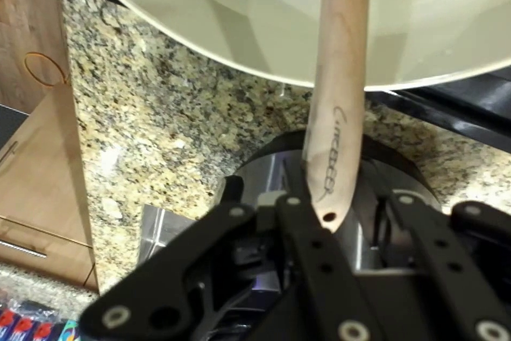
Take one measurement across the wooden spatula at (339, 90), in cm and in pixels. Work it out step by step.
True span ≈ 2.0 cm
Edges: (313, 88), (363, 93)
Span in the image = √((363 − 313)² + (93 − 88)²) = 50 px
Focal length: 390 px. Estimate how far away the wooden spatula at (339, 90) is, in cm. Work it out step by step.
Distance = focal length × true span / span in the image = 390 × 2.0 / 50 = 15.6 cm
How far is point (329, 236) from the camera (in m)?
0.101
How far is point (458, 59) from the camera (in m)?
0.202
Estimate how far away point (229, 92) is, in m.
0.393
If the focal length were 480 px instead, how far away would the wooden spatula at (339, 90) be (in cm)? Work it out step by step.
Distance = focal length × true span / span in the image = 480 × 2.0 / 50 = 19.2 cm
